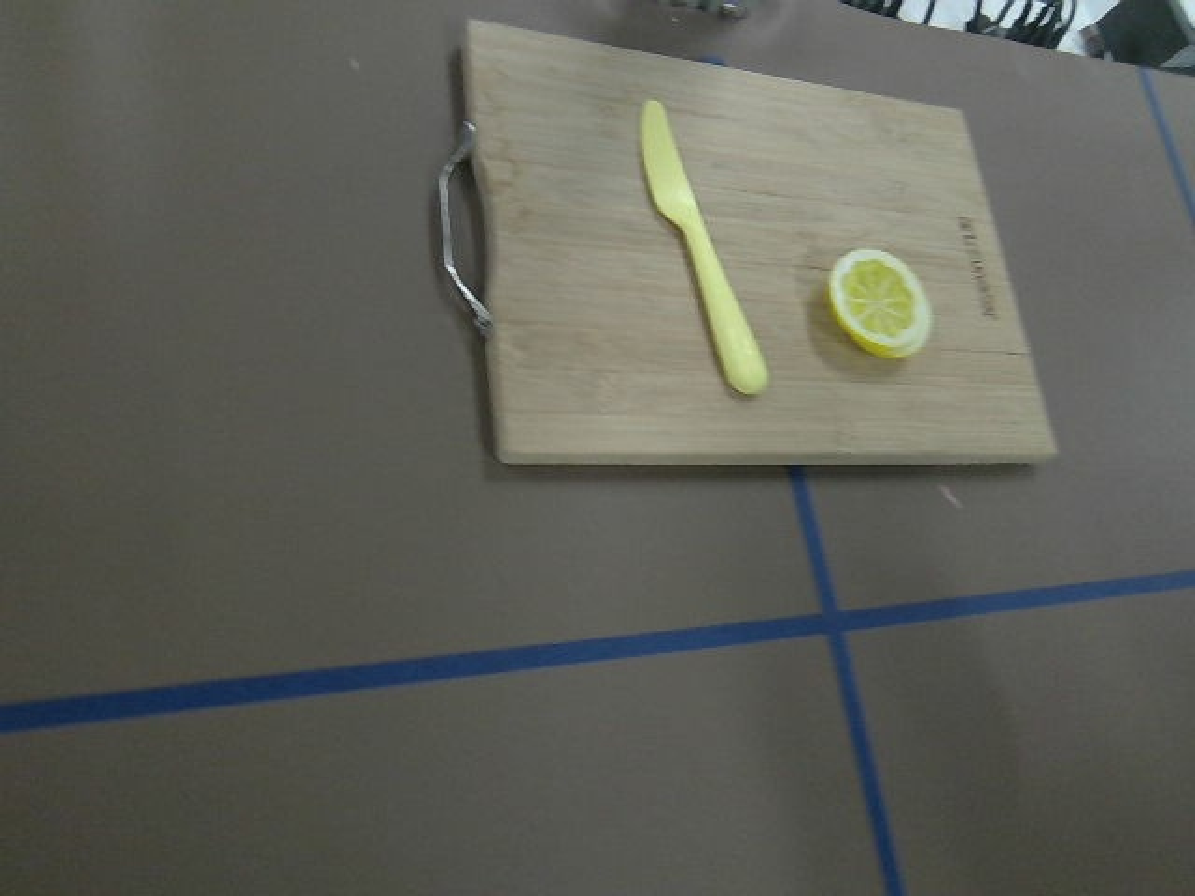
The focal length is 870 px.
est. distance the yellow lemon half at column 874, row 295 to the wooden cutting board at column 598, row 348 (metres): 0.159
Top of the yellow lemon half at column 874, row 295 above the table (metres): 0.035
